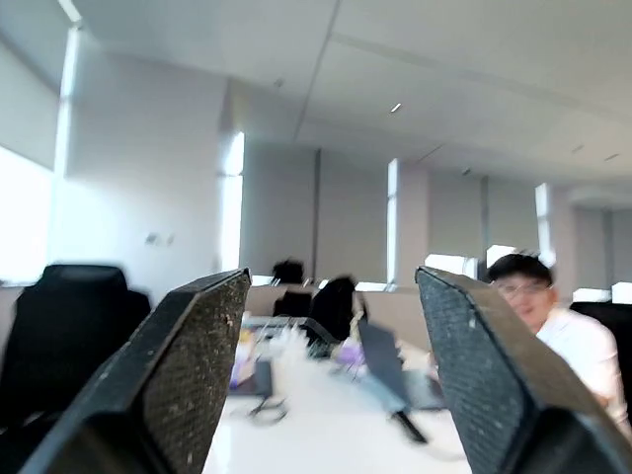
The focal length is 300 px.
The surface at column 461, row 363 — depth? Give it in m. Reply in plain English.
0.070 meters.
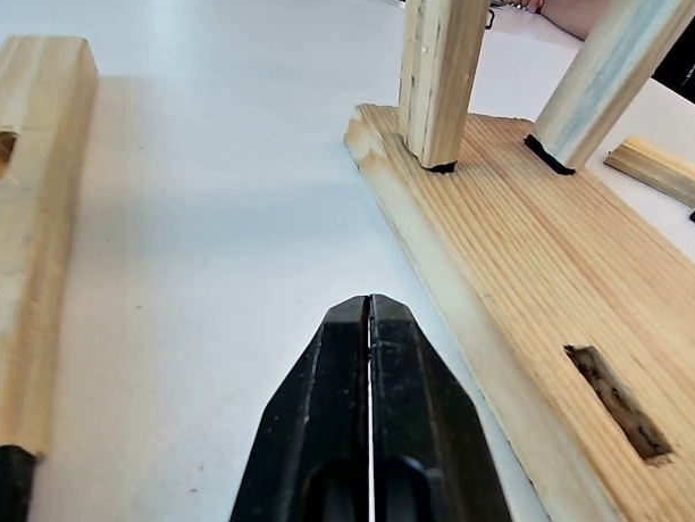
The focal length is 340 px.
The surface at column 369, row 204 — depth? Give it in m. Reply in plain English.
0.179 meters.
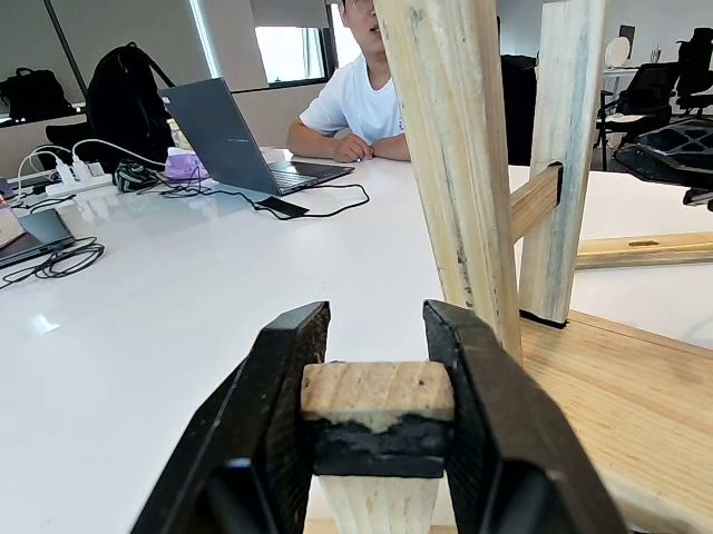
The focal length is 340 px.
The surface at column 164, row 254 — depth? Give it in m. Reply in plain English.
0.540 meters.
